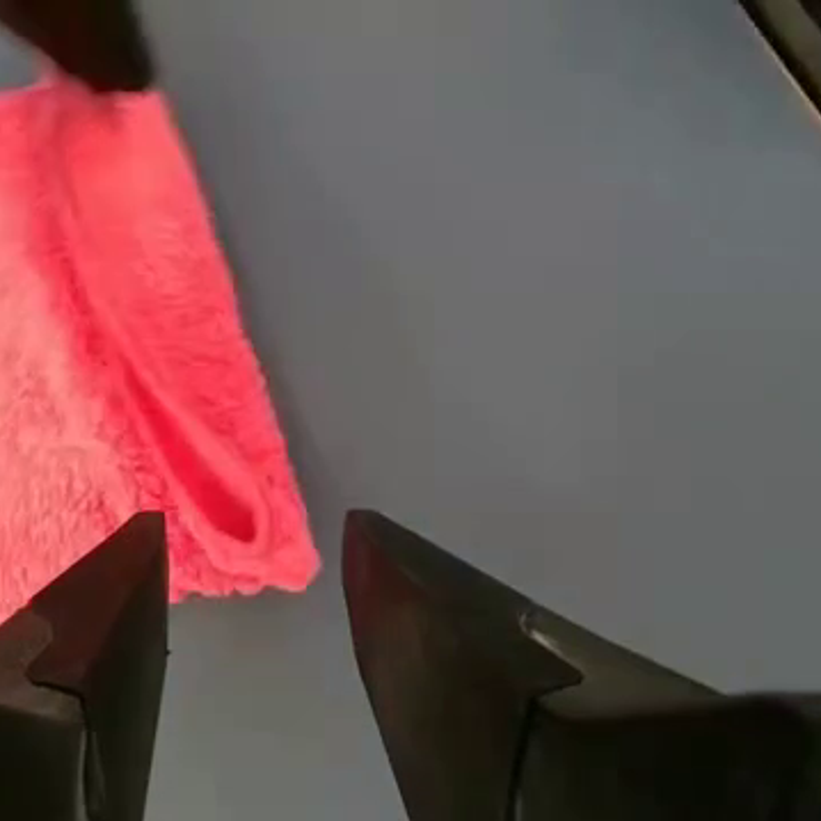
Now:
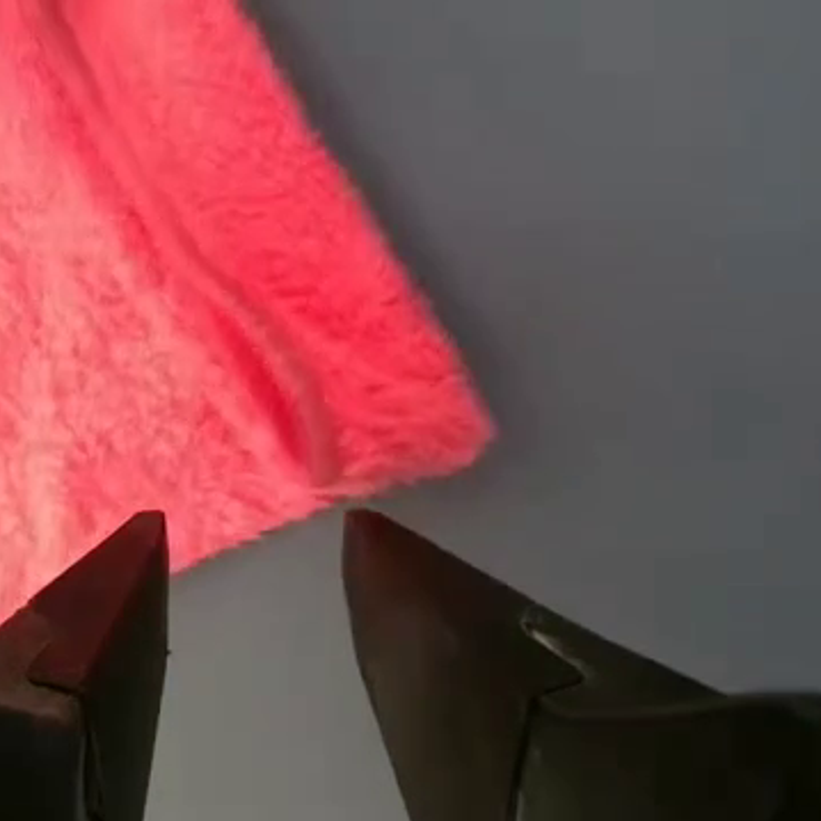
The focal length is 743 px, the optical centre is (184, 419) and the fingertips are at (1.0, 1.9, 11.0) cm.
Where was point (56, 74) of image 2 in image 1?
[49, 203]
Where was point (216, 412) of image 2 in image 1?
[107, 507]
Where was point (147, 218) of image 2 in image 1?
[116, 341]
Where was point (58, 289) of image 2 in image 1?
out of view
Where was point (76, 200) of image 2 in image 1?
[29, 304]
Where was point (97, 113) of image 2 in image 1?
[81, 247]
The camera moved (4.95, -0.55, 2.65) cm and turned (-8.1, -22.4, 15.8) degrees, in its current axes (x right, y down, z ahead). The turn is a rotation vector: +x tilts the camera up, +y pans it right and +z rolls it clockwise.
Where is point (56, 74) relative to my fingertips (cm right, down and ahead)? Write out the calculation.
Match in image 1: (49, 203)
Lens distortion: small
Corrected for the turn = (49, 203) rotated by (8.1, 22.4, -15.8) degrees = (269, 93)
Disparity in x = 269 − 56 = 213 px
Pixels from centre = 269 − 184 = 85 px
Depth = (focal length × move right − pixels from centre × move ahead) / disparity = (743 × 4.95 − 85 × 2.65) / 213 = (3677.85 − 225.25) / 213 = 3452.6 / 213 = 16.2 cm
Right of the camera = (x − centre x) × depth / focal length = (56 − 184) × 16.2 / 743 = -2.8 cm
Down from the camera = (y − centre y) × depth / focal length = (74 − 419) × 16.2 / 743 = -7.5 cm
From the fingertips = (right, down, depth) − fingertips = (-2.8, -7.5, 16.2) − (1.0, 1.9, 11.0) = (-3.8, -9.4, 5.2) cm
Between the fingers? no
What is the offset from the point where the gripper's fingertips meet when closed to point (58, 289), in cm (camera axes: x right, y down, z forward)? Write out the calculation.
Match in image 1: out of view, so can't triangulate
Estimated depth ≈ 16.7 cm
Right of the camera = (x − centre x) × depth / focal length = (58 − 184) × 16.7 / 743 = -2.8 cm
Down from the camera = (y − centre y) × depth / focal length = (289 − 419) × 16.7 / 743 = -2.9 cm
From the fingertips = (right, down, depth) − fingertips = (-2.8, -2.9, 16.7) − (1.0, 1.9, 11.0) = (-3.8, -4.8, 5.7) cm
Between the fingers? no
